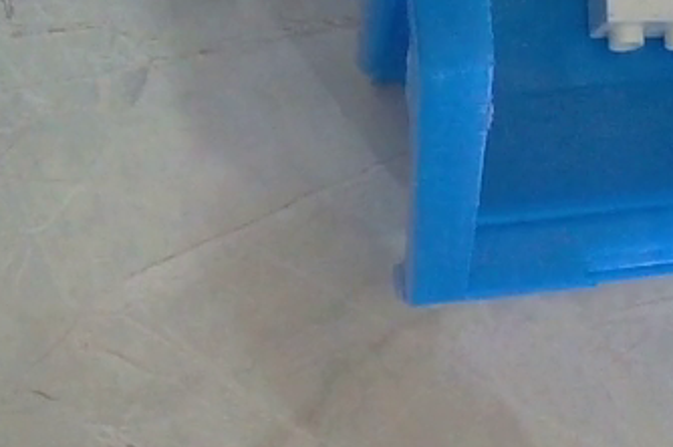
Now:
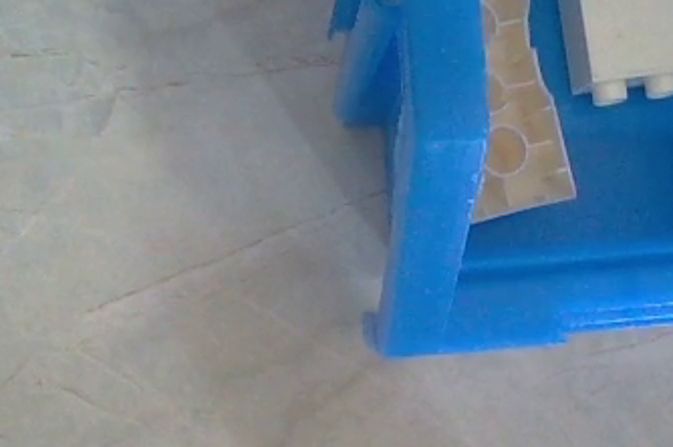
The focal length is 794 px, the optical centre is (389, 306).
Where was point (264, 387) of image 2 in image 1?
[302, 346]
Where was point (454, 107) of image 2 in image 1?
[457, 36]
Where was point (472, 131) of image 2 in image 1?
[478, 59]
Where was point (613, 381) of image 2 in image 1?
[652, 334]
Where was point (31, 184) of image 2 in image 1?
[71, 154]
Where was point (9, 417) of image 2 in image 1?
[58, 380]
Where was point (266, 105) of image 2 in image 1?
[295, 68]
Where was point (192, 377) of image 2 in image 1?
[231, 338]
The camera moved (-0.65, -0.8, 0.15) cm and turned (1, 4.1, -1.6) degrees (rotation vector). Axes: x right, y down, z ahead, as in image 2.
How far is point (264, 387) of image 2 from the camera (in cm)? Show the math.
Match in image 1: (302, 346)
Lens distortion: small
Without the rotation = (302, 346) rotated by (-1, -4.1, 1.6) degrees = (243, 357)
Disparity in y = 357 − 387 = -30 px
Pixels from centre = 357 − 306 = 51 px
Depth = (focal length × move down − pixels from centre × move ahead) ÷ disparity = (794 × (-0.8) − 51 × 0.15) ÷ (-30) = (-635.2 − 7.65) ÷ (-30) = -642.85 ÷ (-30) = 21.4 cm
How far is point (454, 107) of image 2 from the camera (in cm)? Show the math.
Match in image 1: (457, 36)
Lens distortion: small
Without the rotation = (457, 36) rotated by (-1, -4.1, 1.6) degrees = (407, 54)
Disparity in y = 54 − 107 = -53 px
Pixels from centre = 54 − 306 = -252 px
Depth = (focal length × move down − pixels from centre × move ahead) ÷ disparity = (794 × (-0.8) − (-252) × 0.15) ÷ (-53) = (-635.2 − (-37.8)) ÷ (-53) = -597.4 ÷ (-53) = 11.3 cm
